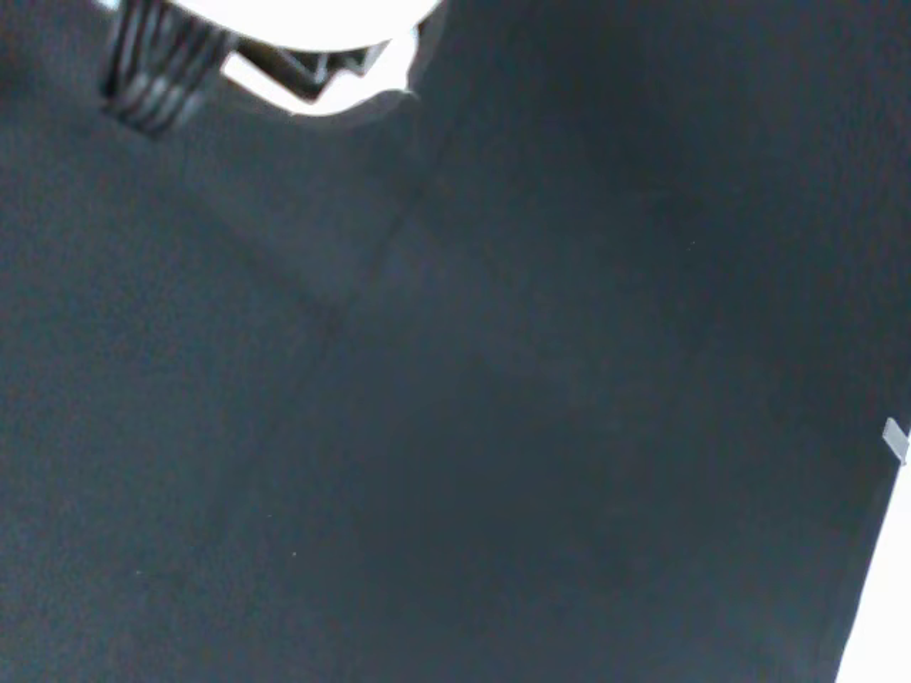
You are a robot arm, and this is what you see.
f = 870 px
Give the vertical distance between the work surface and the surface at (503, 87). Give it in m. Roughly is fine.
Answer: The surface at (503, 87) is 0.00 m above the work surface.
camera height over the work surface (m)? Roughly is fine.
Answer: The lens's height over the work surface is 0.31 m.
